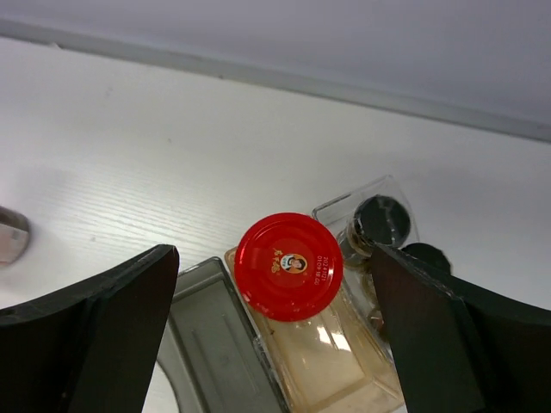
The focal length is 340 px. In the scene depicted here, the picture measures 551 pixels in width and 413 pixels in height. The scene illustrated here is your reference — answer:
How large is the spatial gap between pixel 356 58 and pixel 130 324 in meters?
0.361

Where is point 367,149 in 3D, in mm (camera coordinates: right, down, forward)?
(104, -62, 373)

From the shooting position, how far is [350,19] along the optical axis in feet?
1.070

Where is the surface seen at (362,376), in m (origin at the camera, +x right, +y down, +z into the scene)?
(0.082, 0.156, 0.306)

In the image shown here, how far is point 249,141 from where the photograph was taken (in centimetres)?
37.6

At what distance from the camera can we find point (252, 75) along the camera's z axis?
0.411 metres

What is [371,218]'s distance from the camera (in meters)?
0.239

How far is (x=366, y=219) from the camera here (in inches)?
9.41

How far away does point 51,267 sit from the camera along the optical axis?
335 millimetres

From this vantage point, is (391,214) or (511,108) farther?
(511,108)

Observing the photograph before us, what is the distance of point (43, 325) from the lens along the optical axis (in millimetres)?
66

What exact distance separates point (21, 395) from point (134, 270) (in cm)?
4.8

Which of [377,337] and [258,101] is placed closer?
[377,337]

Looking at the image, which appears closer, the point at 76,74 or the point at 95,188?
the point at 95,188

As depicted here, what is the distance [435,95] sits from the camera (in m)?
0.398

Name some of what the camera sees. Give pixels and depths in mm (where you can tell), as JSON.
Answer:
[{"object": "clear smoky tray", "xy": [211, 340]}, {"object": "red lid", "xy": [289, 266], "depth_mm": 201}]

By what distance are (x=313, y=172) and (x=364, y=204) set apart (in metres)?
0.129

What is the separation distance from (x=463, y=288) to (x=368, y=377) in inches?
10.06
